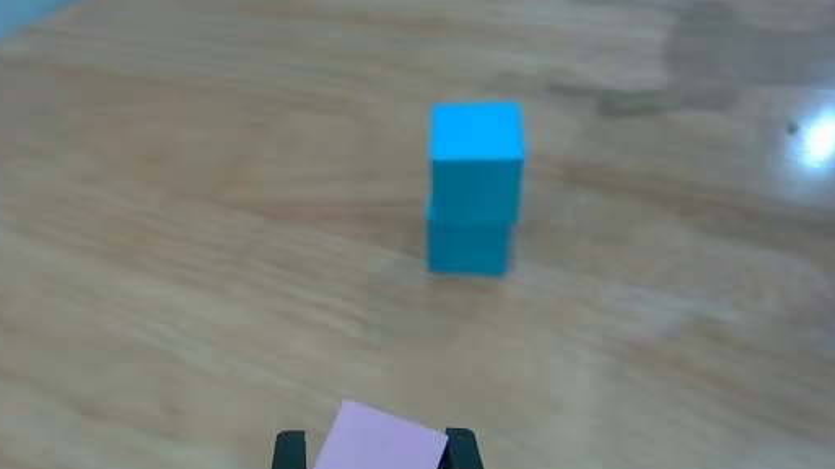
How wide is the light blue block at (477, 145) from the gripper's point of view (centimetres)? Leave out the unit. 2.9
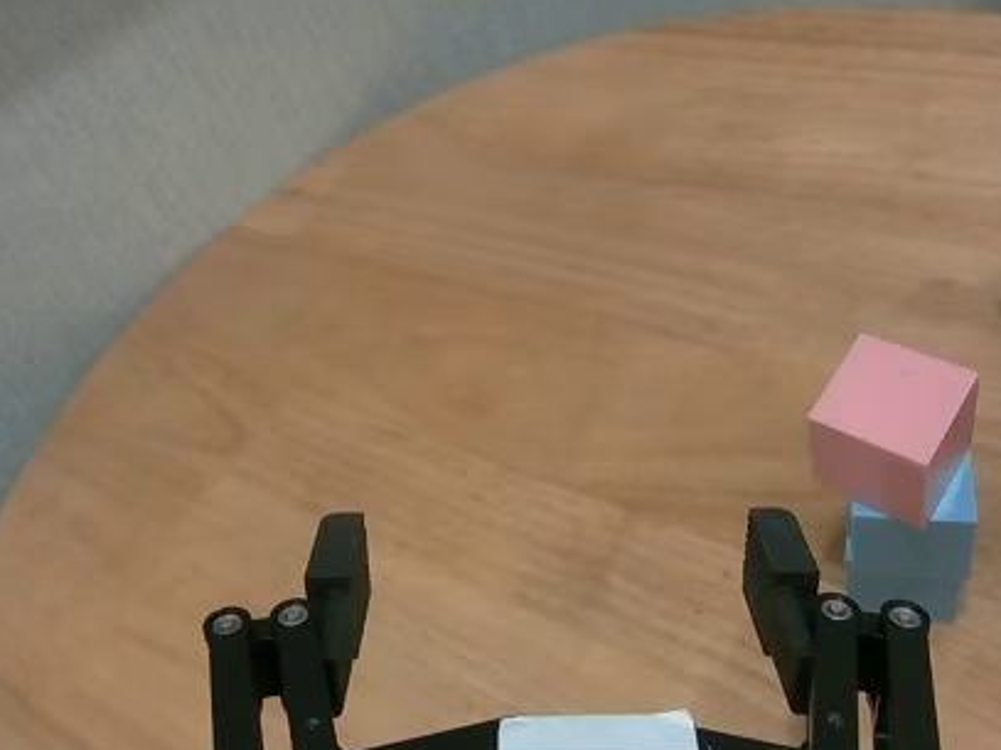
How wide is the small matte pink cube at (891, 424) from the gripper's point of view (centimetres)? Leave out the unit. 3.8
